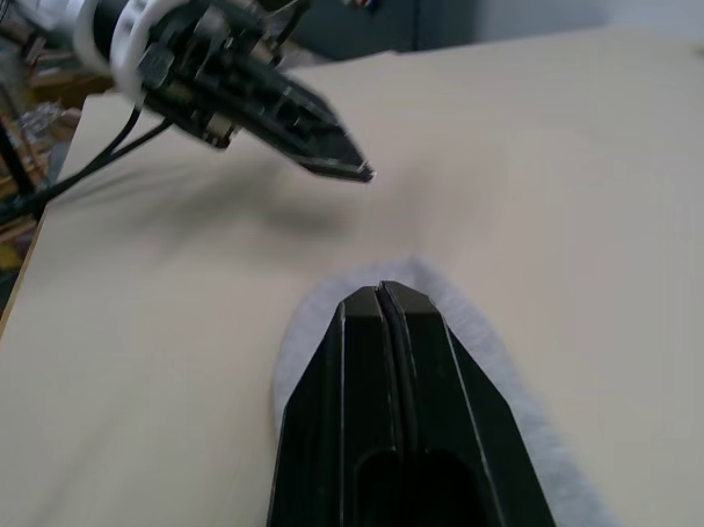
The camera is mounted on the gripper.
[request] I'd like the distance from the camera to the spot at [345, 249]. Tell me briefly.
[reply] The spot at [345, 249] sits about 215 mm away.
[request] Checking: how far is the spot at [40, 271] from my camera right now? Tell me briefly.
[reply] 232 mm, roughly.
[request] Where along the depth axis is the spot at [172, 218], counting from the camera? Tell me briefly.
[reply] Roughly 260 mm.
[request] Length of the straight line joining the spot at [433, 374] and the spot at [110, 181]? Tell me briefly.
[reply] Looks like 302 mm.
